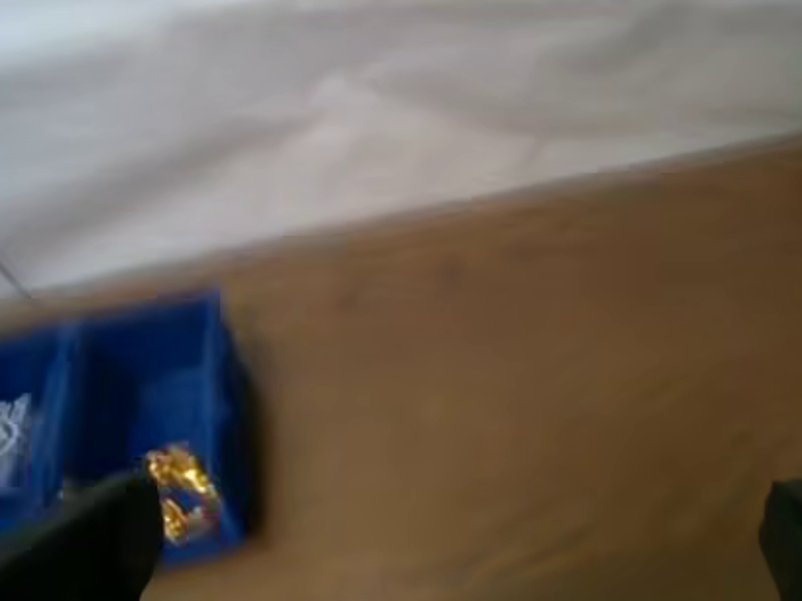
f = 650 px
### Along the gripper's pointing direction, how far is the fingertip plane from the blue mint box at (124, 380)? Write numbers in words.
Twenty-nine centimetres.

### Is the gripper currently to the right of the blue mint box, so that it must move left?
Yes.

